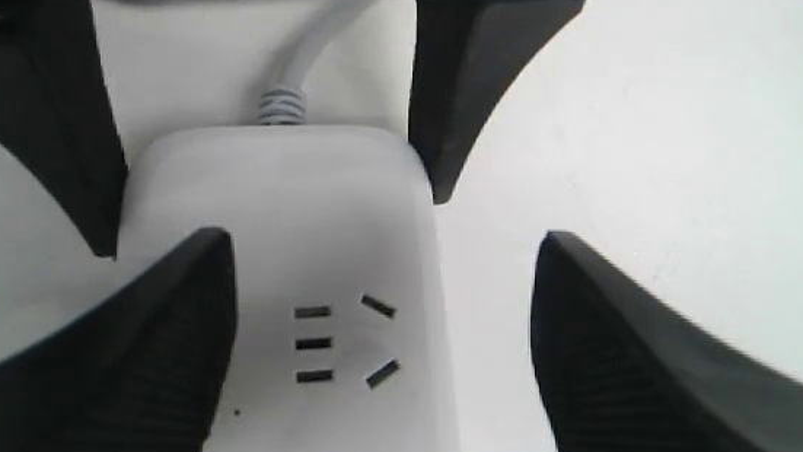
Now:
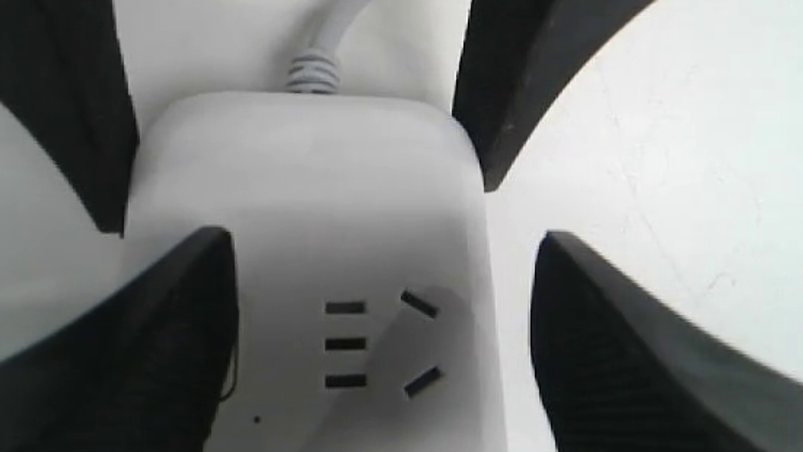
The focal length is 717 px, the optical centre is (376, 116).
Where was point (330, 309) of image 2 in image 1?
[298, 314]
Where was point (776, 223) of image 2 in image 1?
[707, 222]
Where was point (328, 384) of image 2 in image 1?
[299, 379]
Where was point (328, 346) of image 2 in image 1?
[298, 346]
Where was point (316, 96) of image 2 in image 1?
[284, 127]
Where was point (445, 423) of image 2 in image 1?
[403, 408]
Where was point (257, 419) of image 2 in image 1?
[237, 411]
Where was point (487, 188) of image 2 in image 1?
[437, 201]
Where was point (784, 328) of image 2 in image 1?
[718, 316]
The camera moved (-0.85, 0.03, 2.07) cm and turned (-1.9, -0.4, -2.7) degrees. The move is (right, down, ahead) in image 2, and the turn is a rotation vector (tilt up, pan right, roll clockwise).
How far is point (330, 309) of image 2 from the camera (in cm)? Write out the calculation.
Same point in image 1: (298, 314)
Lens distortion: small
Corrected for the turn = (298, 314) rotated by (1.9, 0.4, 2.7) degrees = (295, 285)
Disparity in x = 295 − 330 = -35 px
Pixels from centre = 295 − 376 = -81 px
Depth = (focal length × move right − pixels from centre × move ahead) / disparity = (717 × (-0.85) − (-81) × 2.07) / (-35) = (-609.45 − (-167.67)) / (-35) = -441.78 / (-35) = 12.6 cm
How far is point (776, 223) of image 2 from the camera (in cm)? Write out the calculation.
Same point in image 1: (707, 222)
Lens distortion: small
Corrected for the turn = (707, 222) rotated by (1.9, 0.4, 2.7) degrees = (707, 214)
Disparity in x = 707 − 776 = -69 px
Pixels from centre = 707 − 376 = 331 px
Depth = (focal length × move right − pixels from centre × move ahead) / disparity = (717 × (-0.85) − 331 × 2.07) / (-69) = (-609.45 − 685.17) / (-69) = -1294.62 / (-69) = 18.8 cm
